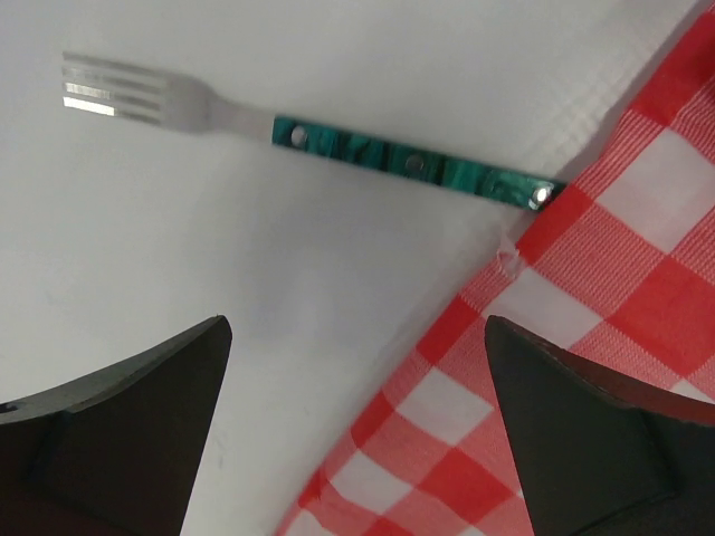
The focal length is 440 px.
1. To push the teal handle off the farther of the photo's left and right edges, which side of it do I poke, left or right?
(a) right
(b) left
a
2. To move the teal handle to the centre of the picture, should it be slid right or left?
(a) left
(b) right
a
